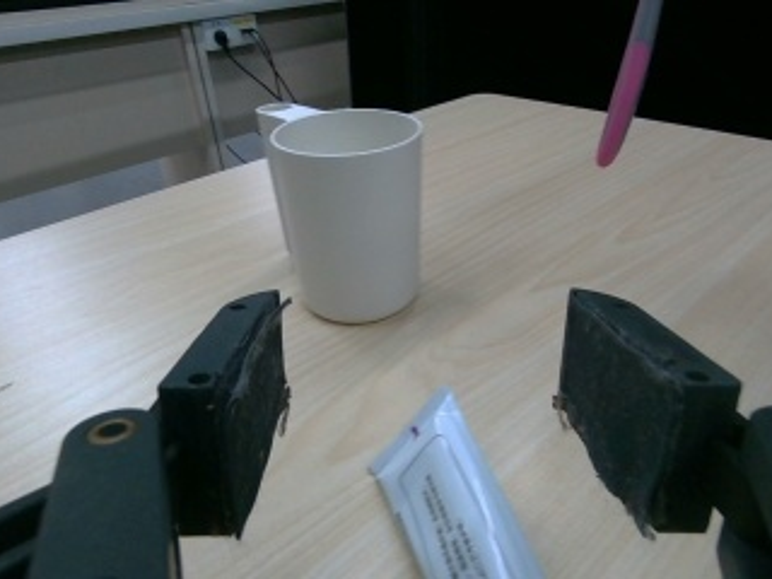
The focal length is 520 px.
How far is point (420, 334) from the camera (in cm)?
27.1
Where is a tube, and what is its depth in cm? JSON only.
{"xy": [452, 483], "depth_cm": 16.2}
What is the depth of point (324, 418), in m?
0.225
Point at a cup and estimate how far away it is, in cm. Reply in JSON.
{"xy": [348, 211], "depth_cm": 23.9}
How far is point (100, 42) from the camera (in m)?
1.103
